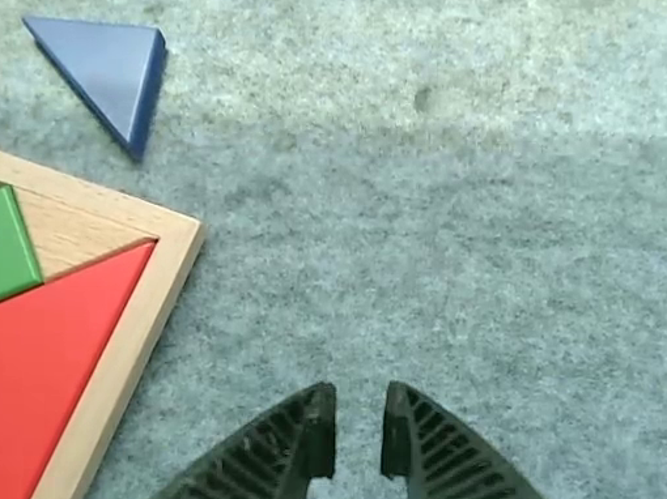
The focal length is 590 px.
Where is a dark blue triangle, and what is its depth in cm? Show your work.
Position in the image: (107, 64)
Edges: (76, 93), (155, 27)
Size in the image = sqrt((155 - 76)**2 + (93 - 27)**2) = 103 px
Real size ~ 3.4 cm
Distance = focal length * real size / size in the image = 590 * 3.4 / 103 = 19.5 cm
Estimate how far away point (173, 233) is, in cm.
17.7
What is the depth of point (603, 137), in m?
0.203
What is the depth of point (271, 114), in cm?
20.1
